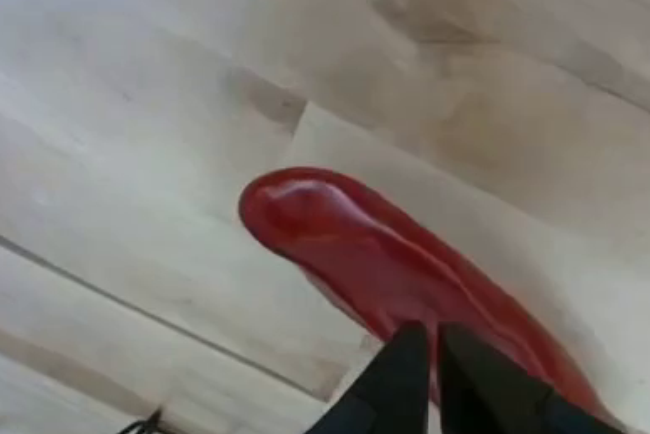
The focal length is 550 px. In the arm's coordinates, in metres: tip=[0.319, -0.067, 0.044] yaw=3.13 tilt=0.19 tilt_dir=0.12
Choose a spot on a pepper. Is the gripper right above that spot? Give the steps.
Pepper: at (358, 253)
Where the gripper would land: (454, 285)
Gap right in the image ≈ -0.024 m
Gap up in the image ≈ 0.009 m
Image right, in the arm's axes = (cos(yaw), sin(yaw)) = (cos(3.13), sin(3.13)) = (-1.000, 0.012)
Image up, in the arm's axes = (-sin(yaw), cos(yaw)) = (-0.012, -1.000)
Move = gap right * image right + gap up * image up = -0.024 * (-1.000, 0.012) + 0.009 * (-0.012, -1.000) = (0.024, -0.009) m
Goal = tip + move = (0.319, -0.067) + (0.024, -0.009) = (0.343, -0.076) m
Distance to move = sqrt(0.024^2 + (-0.009)^2) = 0.026 m
Lined up (within 0.02 m)? 0.026 >= 0.02, so no
